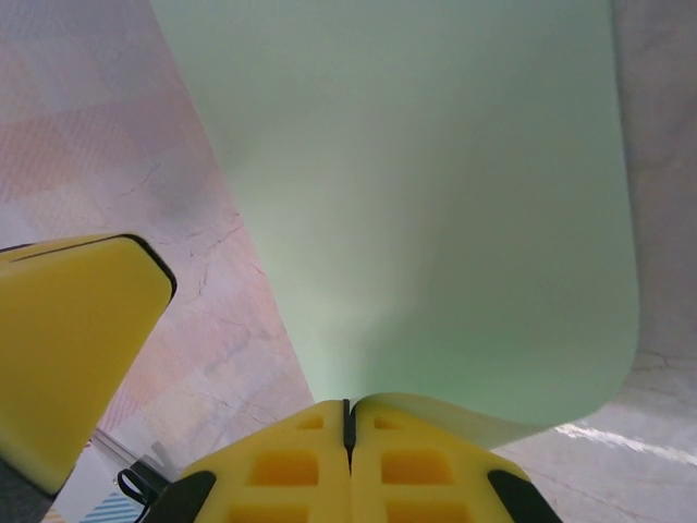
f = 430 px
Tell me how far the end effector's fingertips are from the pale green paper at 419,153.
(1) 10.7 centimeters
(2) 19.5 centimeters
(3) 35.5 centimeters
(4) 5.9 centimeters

4

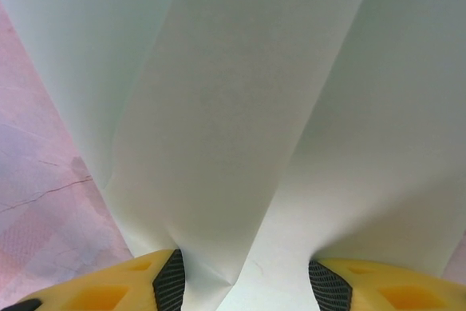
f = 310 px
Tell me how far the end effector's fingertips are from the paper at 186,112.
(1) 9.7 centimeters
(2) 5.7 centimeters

2

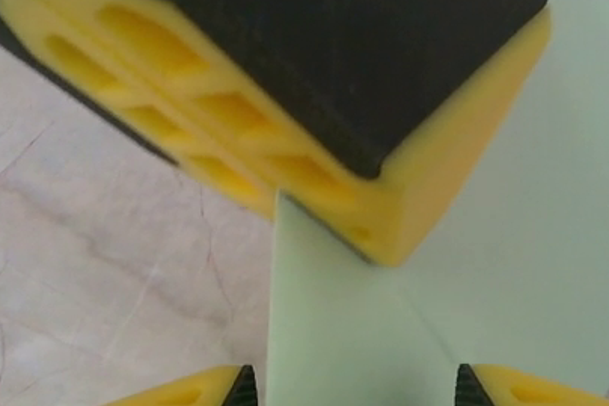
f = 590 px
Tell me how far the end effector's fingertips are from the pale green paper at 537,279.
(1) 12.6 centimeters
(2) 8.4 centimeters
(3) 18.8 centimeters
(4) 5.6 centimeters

4

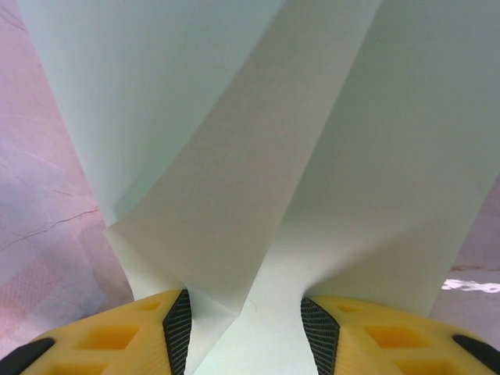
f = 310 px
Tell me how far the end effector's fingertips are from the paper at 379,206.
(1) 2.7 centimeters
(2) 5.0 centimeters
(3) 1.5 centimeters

2

